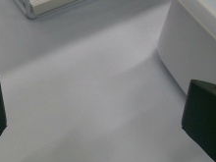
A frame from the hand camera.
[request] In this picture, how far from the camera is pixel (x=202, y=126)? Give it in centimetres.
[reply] 9.4 centimetres
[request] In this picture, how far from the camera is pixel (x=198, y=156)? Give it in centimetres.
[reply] 13.9 centimetres
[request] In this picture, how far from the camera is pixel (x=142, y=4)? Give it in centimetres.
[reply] 22.6 centimetres
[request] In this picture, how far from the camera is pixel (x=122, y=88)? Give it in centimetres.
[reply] 16.3 centimetres
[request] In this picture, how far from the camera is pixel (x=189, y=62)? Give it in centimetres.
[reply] 15.4 centimetres
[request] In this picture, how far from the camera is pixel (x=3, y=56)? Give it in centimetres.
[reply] 17.0 centimetres
